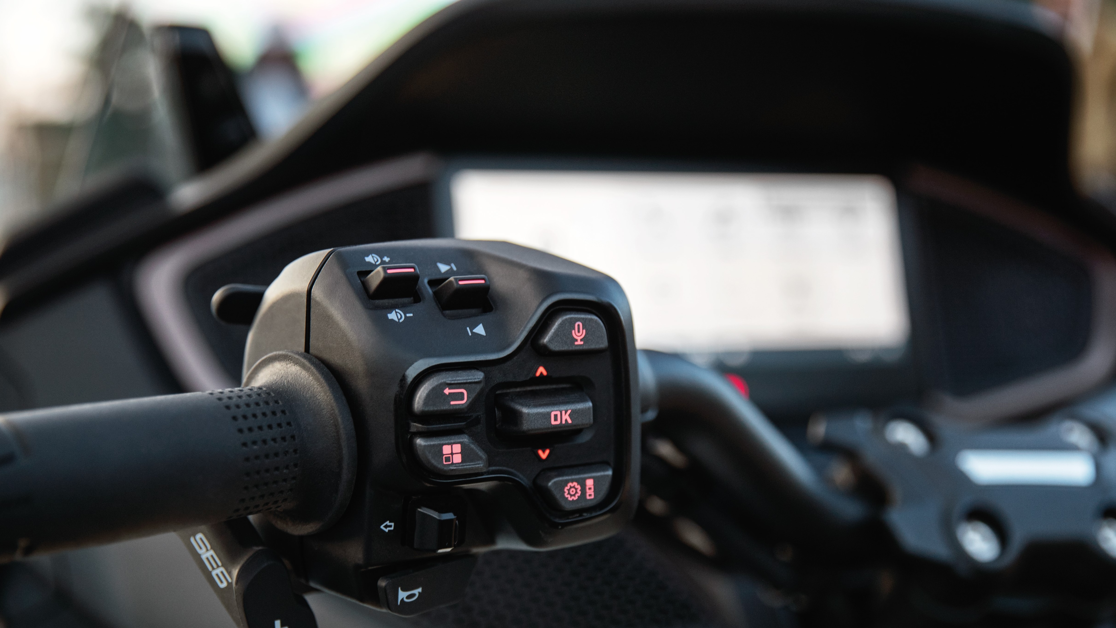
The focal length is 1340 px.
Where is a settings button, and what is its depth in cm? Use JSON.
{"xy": [575, 486], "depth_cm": 35.7}
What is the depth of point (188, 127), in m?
0.66
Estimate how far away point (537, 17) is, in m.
0.59
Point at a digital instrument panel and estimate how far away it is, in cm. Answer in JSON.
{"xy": [715, 252], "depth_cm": 70.9}
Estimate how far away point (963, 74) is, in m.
0.72
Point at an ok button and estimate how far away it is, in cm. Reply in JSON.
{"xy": [543, 410], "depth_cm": 34.6}
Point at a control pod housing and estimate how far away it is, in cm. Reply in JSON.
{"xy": [460, 406], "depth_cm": 33.2}
